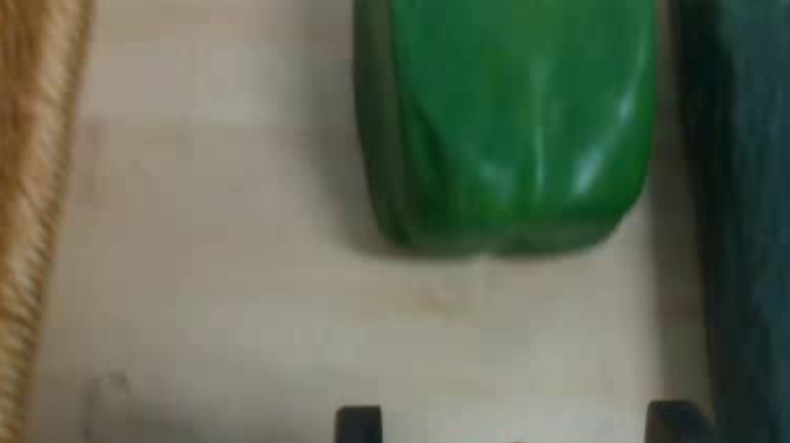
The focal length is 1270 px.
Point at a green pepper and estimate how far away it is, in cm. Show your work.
Pixel: (505, 22)
Edges: (356, 69), (654, 69)
Apparent size = 654 - 356 = 298 px
True size ≈ 7.0 cm
Distance = focal length × true size / apparent size = 1270 × 7.0 / 298 = 29.8 cm
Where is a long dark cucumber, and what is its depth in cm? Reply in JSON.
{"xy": [765, 118], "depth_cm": 31.4}
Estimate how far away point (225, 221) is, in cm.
32.9
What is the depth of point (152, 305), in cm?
32.2
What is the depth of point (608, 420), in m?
0.320
